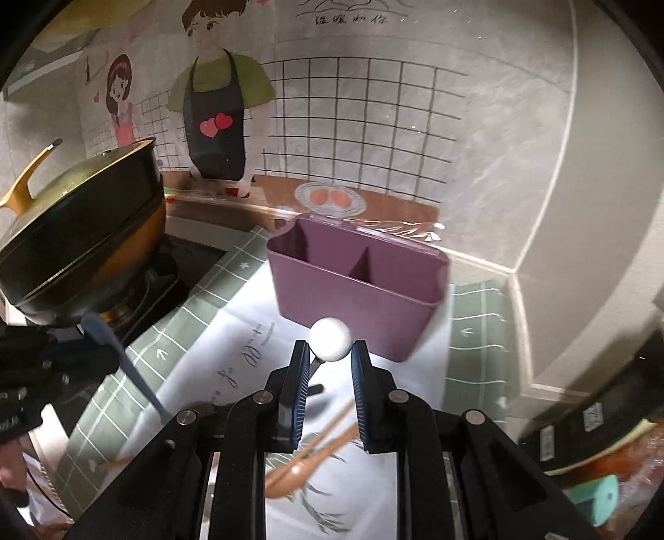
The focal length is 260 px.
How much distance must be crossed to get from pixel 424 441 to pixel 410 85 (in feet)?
1.117

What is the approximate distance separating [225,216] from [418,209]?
367 mm

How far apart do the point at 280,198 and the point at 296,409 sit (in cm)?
39.6

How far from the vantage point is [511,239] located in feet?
0.996

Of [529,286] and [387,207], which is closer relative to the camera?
[529,286]

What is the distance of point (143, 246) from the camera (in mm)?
238

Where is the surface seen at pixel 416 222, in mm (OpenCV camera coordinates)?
(126, -88, 354)

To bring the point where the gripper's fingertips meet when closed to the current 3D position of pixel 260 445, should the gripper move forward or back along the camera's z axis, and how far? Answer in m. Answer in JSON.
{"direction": "back", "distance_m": 0.069}

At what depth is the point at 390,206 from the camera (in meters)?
0.354

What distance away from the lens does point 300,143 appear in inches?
13.37

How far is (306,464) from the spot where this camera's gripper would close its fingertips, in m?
0.151

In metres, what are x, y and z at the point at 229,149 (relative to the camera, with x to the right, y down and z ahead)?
(-0.181, -0.235, 0.386)

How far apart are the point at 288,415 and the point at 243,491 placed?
0.033 m

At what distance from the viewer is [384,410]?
0.076m

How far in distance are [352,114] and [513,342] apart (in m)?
0.359

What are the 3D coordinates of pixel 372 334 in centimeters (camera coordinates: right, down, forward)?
(4.4, 5.6, 26.8)

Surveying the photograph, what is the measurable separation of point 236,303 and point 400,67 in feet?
1.245

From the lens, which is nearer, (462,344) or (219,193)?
(462,344)

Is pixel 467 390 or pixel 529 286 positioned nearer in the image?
pixel 467 390

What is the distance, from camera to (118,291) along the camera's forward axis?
0.223 metres

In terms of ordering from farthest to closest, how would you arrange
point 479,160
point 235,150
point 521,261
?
point 235,150 > point 521,261 > point 479,160

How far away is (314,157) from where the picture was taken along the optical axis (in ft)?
1.142

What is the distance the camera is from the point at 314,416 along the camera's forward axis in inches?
9.31

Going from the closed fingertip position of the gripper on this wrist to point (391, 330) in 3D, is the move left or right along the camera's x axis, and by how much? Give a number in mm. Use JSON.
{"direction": "right", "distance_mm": 60}

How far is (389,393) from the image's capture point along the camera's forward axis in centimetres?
8.0

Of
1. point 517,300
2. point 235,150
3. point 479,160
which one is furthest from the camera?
point 235,150

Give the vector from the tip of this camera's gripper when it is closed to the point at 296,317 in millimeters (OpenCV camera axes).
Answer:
(-45, 7, 185)
